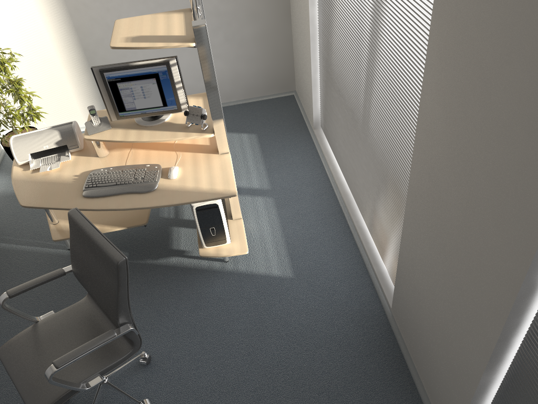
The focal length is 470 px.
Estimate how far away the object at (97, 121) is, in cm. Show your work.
Endpoints: (91, 105), (99, 132)
Physical span ≈ 18.4 cm
Apparent span = √((99 − 91)² + (132 − 105)²) = 28 px
Depth = focal length × physical span ÷ apparent span = 470 × 18.4 ÷ 28 = 308.9 cm
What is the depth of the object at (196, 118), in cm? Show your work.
Endpoints: (202, 107), (202, 130)
Physical span ≈ 13.9 cm
Apparent span = 130 − 107 = 23 px
Depth = focal length × physical span ÷ apparent span = 470 × 13.9 ÷ 23 = 284.0 cm
